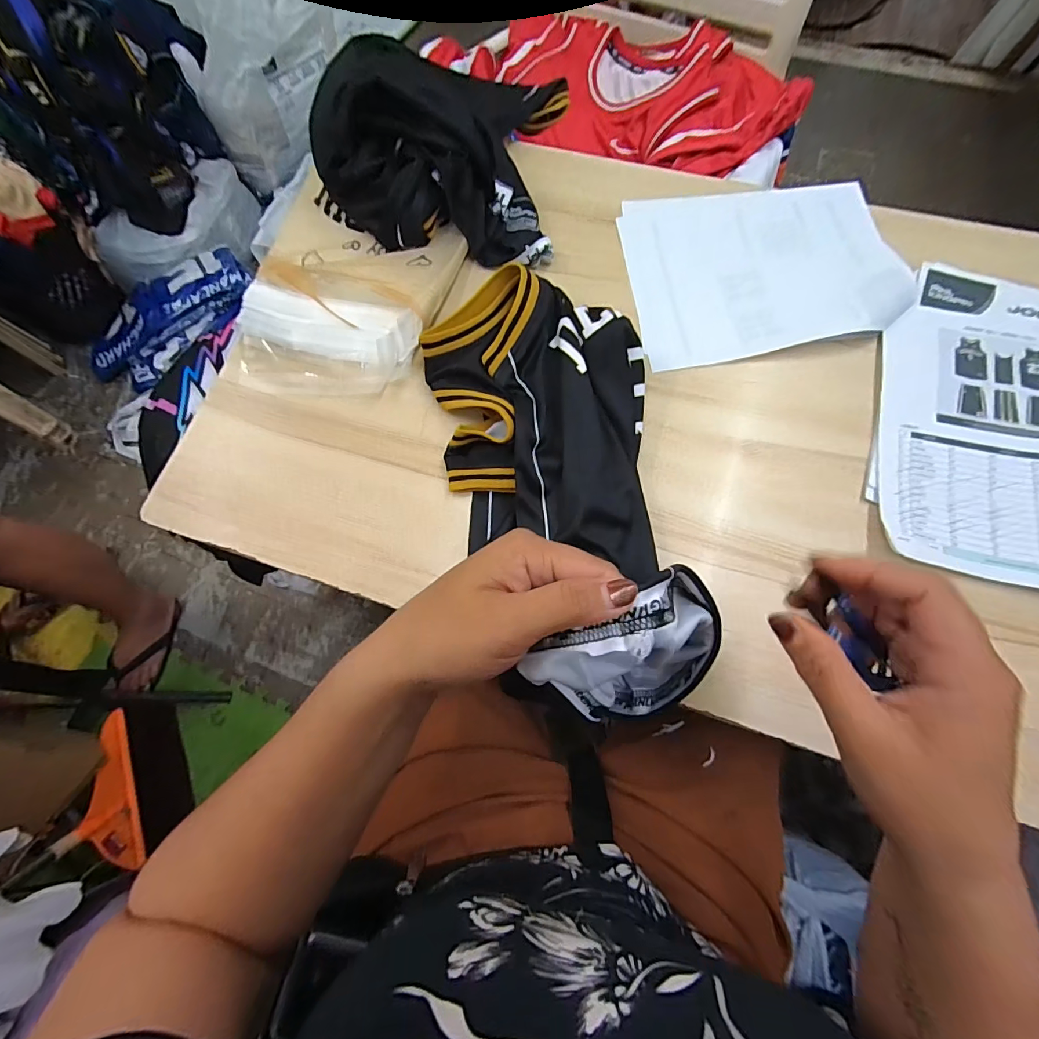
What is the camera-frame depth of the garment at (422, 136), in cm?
51.6
